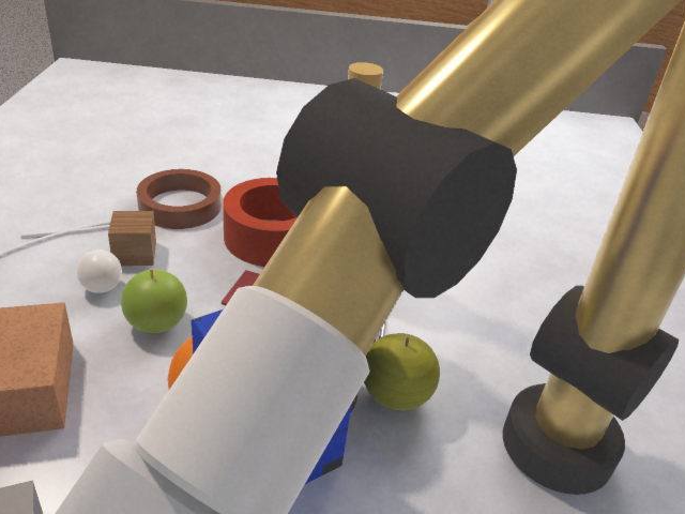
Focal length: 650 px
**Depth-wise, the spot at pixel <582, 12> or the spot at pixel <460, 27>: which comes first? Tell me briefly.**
The spot at pixel <582, 12> is closer.

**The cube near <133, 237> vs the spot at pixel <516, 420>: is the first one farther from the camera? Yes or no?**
yes

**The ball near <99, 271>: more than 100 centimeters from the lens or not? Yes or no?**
no

